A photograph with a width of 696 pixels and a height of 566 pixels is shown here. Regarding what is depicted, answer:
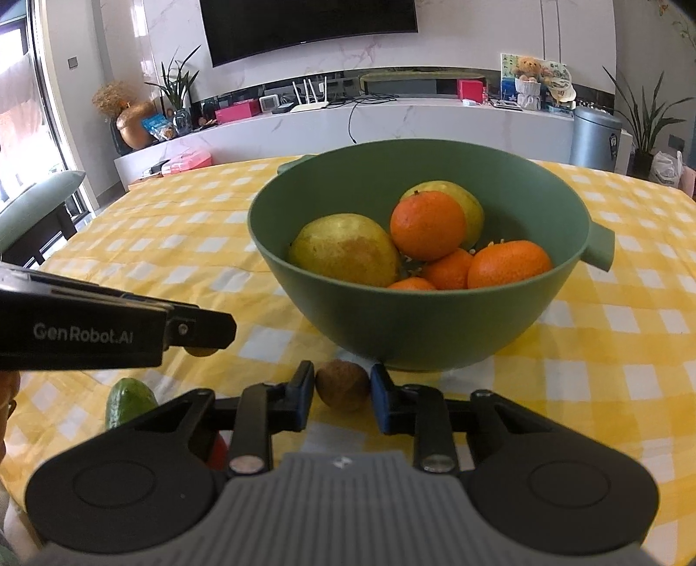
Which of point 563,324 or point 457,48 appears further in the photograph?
point 457,48

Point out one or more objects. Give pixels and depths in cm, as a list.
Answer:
- green bowl (418,331): 12.2 cm

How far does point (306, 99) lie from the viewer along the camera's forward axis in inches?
63.49

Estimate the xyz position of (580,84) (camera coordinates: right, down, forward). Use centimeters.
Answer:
(131.5, -115.8, 115.7)

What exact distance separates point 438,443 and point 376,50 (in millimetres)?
1882

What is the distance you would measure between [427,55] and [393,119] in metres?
0.462

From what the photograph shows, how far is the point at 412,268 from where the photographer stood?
0.630 feet

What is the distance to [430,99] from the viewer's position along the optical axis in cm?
144.4

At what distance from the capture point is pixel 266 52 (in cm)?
148.3

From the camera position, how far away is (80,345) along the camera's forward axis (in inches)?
3.02

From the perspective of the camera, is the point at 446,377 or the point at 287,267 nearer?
the point at 287,267

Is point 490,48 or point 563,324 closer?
point 563,324

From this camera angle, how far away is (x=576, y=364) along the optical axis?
6.13 inches

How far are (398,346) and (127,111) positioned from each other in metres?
2.497

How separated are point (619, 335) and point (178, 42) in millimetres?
2451

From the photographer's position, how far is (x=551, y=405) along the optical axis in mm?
141

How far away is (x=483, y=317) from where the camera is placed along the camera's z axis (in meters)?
0.113

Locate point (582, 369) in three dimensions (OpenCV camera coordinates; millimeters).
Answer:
(142, 46, 152)
